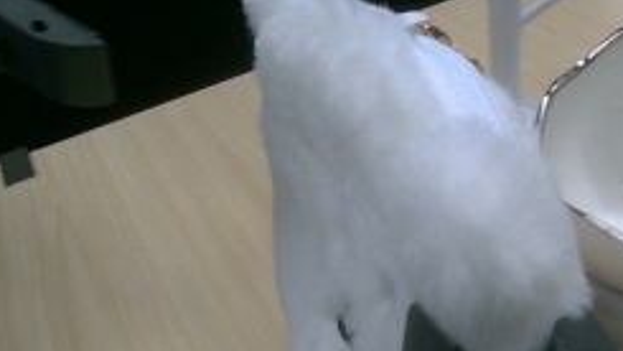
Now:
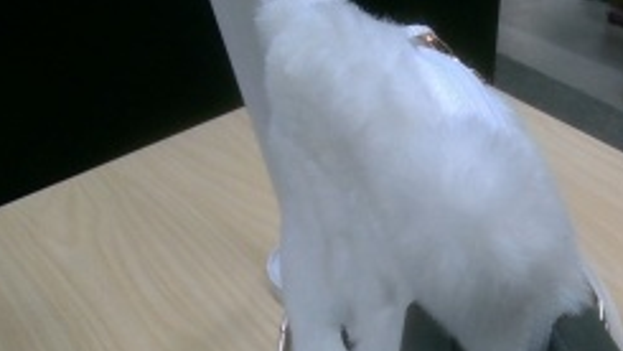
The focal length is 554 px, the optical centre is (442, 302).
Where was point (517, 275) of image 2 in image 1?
moved
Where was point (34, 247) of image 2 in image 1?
[248, 107]
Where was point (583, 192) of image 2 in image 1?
out of view
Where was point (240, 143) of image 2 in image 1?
hidden
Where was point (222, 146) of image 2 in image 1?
hidden
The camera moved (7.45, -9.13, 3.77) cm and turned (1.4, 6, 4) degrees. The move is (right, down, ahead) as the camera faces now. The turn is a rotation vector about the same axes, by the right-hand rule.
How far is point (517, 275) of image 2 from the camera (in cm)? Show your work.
Same point in image 1: it moved, so can't triangulate
Depth by eye: about 8.8 cm
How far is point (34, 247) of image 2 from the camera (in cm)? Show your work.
Same point in image 1: (248, 107)
Lens distortion: small
Without the rotation = (248, 107) rotated by (-1.4, -6, -4) degrees = (169, 130)
Shift in x = 169 - 34 = 135 px
Pixels from centre = 169 - 442 = -273 px
Depth = (focal length * move right - pixels from centre * move ahead) / shift = (554 * 7.45 - (-273) * 3.77) / 135 = (4127.3 - (-1029.21)) / 135 = 5156.51 / 135 = 38.2 cm
